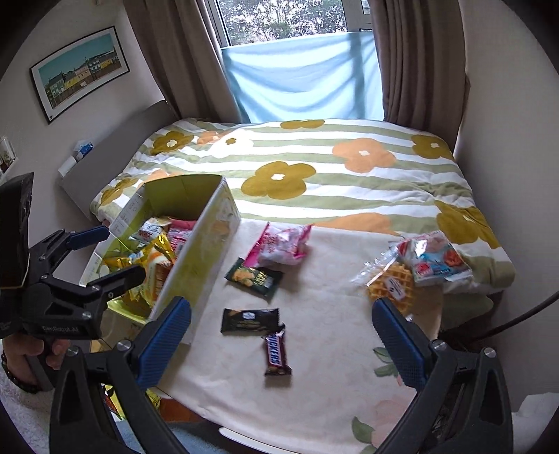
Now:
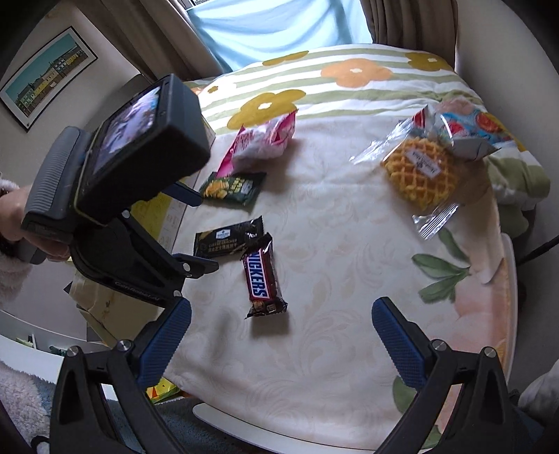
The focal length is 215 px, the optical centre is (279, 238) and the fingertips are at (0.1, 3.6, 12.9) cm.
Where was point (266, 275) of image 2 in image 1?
[280, 351]
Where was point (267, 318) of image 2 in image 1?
[277, 377]
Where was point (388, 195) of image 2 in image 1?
[366, 306]
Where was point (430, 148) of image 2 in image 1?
[403, 276]
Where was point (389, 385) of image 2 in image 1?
[349, 421]
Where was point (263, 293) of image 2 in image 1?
[278, 362]
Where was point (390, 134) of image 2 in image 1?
[378, 259]
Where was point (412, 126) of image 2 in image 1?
[396, 251]
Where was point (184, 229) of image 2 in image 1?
[213, 301]
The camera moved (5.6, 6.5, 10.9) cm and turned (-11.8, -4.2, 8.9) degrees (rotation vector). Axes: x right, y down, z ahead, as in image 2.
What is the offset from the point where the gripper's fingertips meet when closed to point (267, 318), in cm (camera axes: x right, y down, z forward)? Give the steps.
Match in image 1: (277, 377)
Lens distortion: too large to triangulate
Estimated depth ≈ 19.6 cm
Right of the camera ≈ -1.2 cm
Down from the camera ≈ 7.6 cm
From the fingertips = (right, down, depth) − fingertips = (-1.2, 7.6, 19.6) − (0.1, 3.6, 12.9) = (-1.3, 4.0, 6.7) cm
Would the fingertips close on that exact spot? no
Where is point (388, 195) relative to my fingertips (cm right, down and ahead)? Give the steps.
Match in image 1: (366, 306)
Lens distortion: too large to triangulate
Estimated depth ≈ 20.4 cm
Right of the camera ≈ 11.5 cm
Down from the camera ≈ -4.6 cm
From the fingertips = (right, down, depth) − fingertips = (11.5, -4.6, 20.4) − (0.1, 3.6, 12.9) = (11.4, -8.2, 7.5) cm
Would the fingertips close on that exact spot? no
